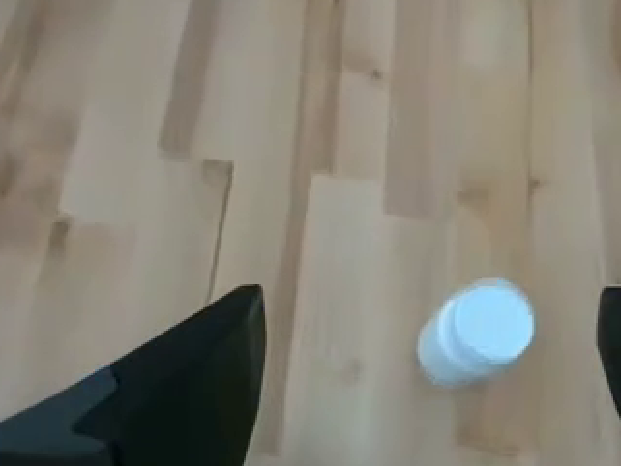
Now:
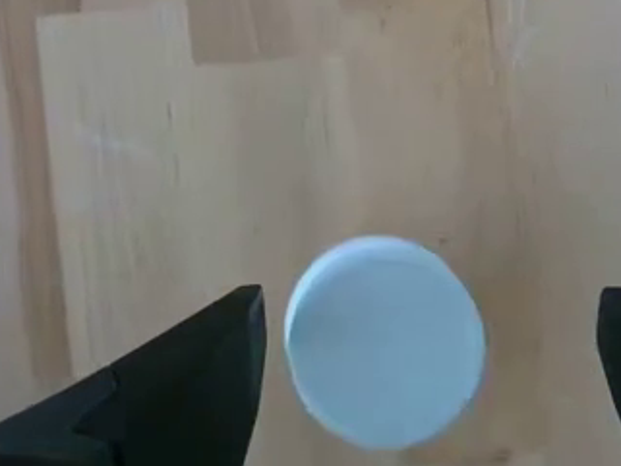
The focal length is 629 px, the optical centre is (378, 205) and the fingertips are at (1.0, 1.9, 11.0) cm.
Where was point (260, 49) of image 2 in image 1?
[416, 213]
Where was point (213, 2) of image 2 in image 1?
[397, 186]
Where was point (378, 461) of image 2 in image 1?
[442, 437]
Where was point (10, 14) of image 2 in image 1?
[299, 168]
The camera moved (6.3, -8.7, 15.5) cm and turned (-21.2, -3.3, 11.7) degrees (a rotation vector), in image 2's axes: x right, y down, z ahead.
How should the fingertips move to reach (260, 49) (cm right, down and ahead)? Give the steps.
Same point in image 1: (416, 213)
Lens distortion: small
With the camera's turn undone = (416, 213) rotated by (21.2, 3.3, -11.7) degrees = (432, -42)
Shift in x = 432 − 260 = 172 px
Pixels from centre = 432 − 378 = 54 px
Depth = (focal length × move right − pixels from centre × move ahead) ÷ shift = (629 × 6.3 − 54 × 15.5) ÷ 172 = (3962.7 − 837) ÷ 172 = 3125.7 ÷ 172 = 18.2 cm
Right of the camera = (x − centre x) × depth ÷ focal length = (260 − 378) × 18.2 ÷ 629 = -3.4 cm
Down from the camera = (y − centre y) × depth ÷ focal length = (49 − 205) × 18.2 ÷ 629 = -4.5 cm
Offset = (right, down, depth) − fingertips = (-3.4, -4.5, 18.2) − (1.0, 1.9, 11.0) = (-4.4, -6.4, 7.2) cm
Is that point where the fingertips would close? no
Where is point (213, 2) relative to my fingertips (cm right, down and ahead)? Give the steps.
Same point in image 1: (397, 186)
Lens distortion: small
With the camera's turn undone = (397, 186) rotated by (21.2, 3.3, -11.7) degrees = (407, -68)
Shift in x = 407 − 213 = 194 px
Pixels from centre = 407 − 378 = 29 px
Depth = (focal length × move right − pixels from centre × move ahead) ÷ shift = (629 × 6.3 − 29 × 15.5) ÷ 194 = (3962.7 − 449.5) ÷ 194 = 3513.2 ÷ 194 = 18.1 cm
Right of the camera = (x − centre x) × depth ÷ focal length = (213 − 378) × 18.1 ÷ 629 = -4.7 cm
Down from the camera = (y − centre y) × depth ÷ focal length = (2 − 205) × 18.1 ÷ 629 = -5.8 cm
Offset = (right, down, depth) − fingertips = (-4.7, -5.8, 18.1) − (1.0, 1.9, 11.0) = (-5.7, -7.7, 7.1) cm
Is that point where the fingertips would close? no
